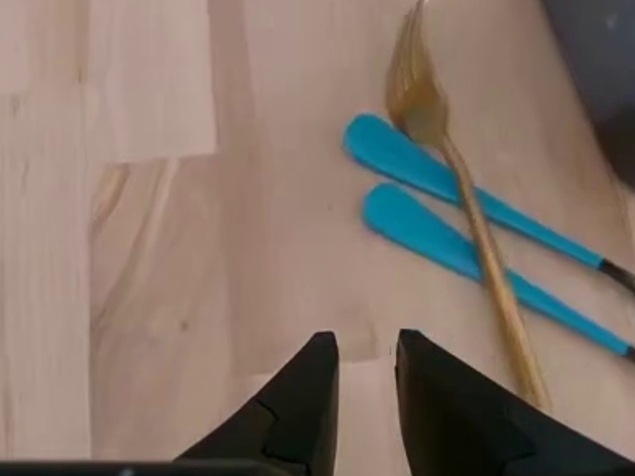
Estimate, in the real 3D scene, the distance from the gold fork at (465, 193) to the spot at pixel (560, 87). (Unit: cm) My estimate is 6.2 centimetres.
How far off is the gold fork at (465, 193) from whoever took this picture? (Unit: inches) 7.2 inches, roughly.
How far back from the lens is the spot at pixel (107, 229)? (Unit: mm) The spot at pixel (107, 229) sits about 184 millimetres away.
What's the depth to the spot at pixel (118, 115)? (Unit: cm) It's roughly 19.7 centimetres from the lens.
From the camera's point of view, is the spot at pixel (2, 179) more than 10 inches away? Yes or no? No.
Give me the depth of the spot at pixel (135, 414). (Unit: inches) It's roughly 6.5 inches from the lens.
